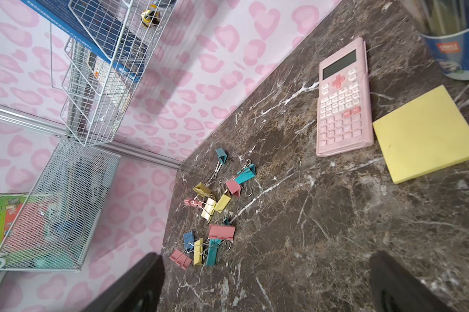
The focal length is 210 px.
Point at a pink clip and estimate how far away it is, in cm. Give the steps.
Pixel: (219, 232)
Edges: (209, 230), (233, 234)
Size in the image = sqrt((233 - 209)**2 + (234 - 230)**2) = 24 px
Physical size ~ 5.1 cm
Distance from the camera = focal length * physical size / size in the image = 210 * 5.1 / 24 = 44.6 cm
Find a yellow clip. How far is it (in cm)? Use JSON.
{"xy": [198, 242], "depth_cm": 52.8}
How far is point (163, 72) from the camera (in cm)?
58.8
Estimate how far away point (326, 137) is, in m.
0.310
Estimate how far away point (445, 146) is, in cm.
20.2
